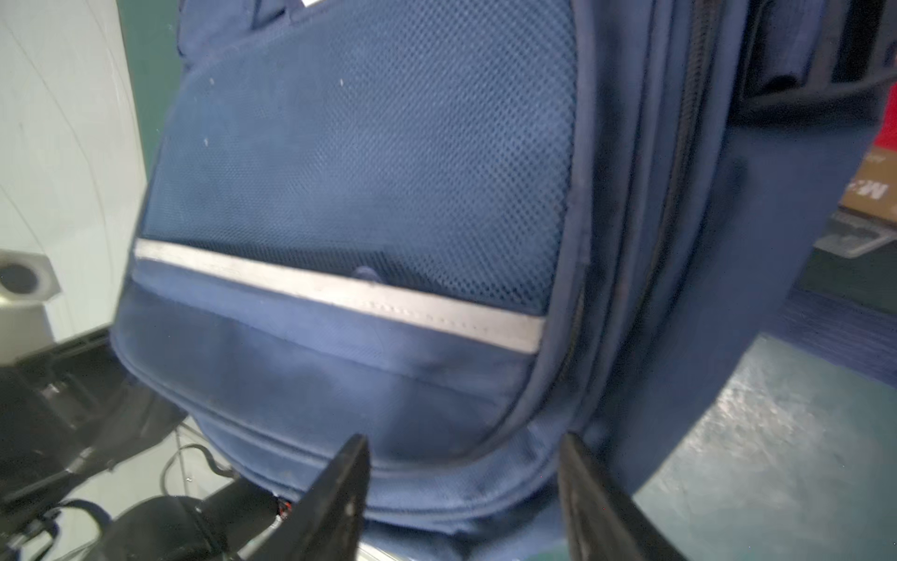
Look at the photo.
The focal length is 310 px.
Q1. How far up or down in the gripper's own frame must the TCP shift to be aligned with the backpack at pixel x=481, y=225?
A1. Up by 6.1 cm

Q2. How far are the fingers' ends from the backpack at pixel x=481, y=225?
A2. About 6.6 cm

